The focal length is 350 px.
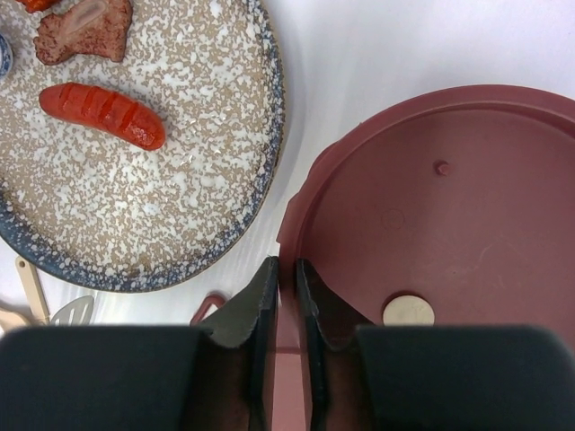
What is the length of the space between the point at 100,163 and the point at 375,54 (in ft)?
0.700

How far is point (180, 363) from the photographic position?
0.117ft

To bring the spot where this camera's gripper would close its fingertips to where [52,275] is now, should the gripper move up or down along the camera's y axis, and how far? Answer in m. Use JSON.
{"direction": "down", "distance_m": 0.025}

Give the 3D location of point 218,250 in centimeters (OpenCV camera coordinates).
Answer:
(-5.0, 2.2, 24.5)

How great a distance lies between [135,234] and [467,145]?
0.236 metres

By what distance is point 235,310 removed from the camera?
3.51 inches

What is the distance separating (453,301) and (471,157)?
0.060 metres

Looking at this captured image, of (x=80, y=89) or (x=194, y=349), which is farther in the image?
(x=80, y=89)

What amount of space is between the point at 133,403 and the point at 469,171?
0.454 feet

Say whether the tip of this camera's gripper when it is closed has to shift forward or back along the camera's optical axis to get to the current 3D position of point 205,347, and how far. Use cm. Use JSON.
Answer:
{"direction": "back", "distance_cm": 10.8}

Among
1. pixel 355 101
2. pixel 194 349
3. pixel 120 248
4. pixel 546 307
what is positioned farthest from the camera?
pixel 120 248

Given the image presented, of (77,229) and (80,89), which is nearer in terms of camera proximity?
(80,89)

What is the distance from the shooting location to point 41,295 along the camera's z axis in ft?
1.009

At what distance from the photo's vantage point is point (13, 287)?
0.313m

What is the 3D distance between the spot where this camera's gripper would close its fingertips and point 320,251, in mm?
15

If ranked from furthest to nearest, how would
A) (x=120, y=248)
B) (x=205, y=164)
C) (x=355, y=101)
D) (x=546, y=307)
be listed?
1. (x=120, y=248)
2. (x=205, y=164)
3. (x=355, y=101)
4. (x=546, y=307)

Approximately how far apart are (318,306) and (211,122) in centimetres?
18.8

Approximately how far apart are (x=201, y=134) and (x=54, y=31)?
127mm

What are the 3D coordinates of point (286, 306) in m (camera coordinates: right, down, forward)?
(-0.002, 0.035, 0.142)

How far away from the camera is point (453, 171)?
136 mm

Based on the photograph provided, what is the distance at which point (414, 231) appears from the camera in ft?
0.472

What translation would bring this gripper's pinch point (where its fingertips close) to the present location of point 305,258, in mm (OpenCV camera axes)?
(8, -3, 3)

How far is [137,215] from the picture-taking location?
267 millimetres

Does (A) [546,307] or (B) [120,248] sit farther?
(B) [120,248]

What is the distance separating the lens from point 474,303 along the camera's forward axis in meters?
0.146

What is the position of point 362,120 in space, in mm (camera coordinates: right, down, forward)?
(47, -65, 231)

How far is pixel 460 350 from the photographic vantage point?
3.3 cm
